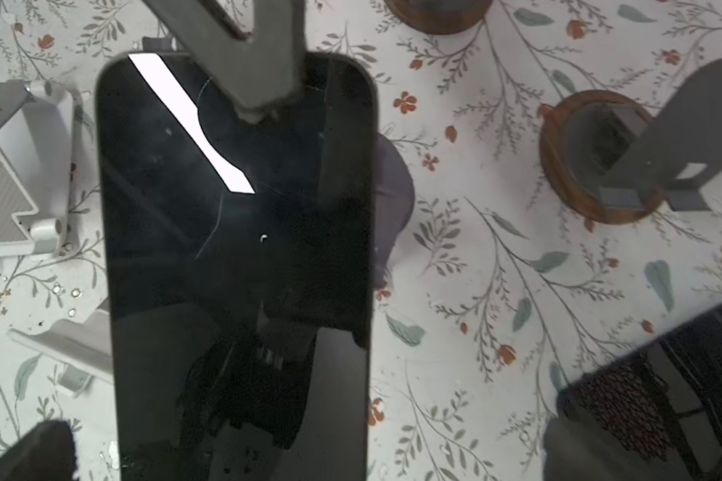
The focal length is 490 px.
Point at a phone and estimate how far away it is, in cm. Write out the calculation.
Position in the image: (235, 204)
Edges: (111, 327), (369, 328)
Size in the image = √((369 − 111)² + (328 − 327)²) = 258 px
Real size ≈ 6.7 cm
Depth = focal length × real size / size in the image = 490 × 6.7 / 258 = 12.7 cm
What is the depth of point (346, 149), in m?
0.115
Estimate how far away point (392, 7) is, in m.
0.378
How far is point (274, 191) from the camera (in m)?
0.118
